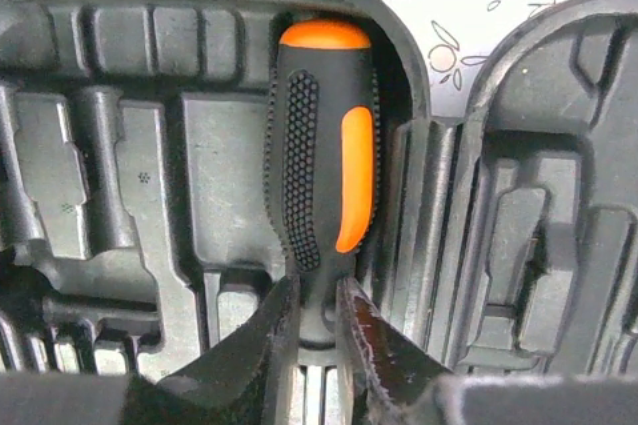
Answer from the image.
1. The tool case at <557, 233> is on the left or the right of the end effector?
right
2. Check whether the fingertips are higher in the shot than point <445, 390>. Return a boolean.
true
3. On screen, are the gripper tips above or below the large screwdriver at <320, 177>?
below
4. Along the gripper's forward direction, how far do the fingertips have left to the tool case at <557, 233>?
8 millimeters
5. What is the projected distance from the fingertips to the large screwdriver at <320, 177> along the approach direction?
8 millimeters
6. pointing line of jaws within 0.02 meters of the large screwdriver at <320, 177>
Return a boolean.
false
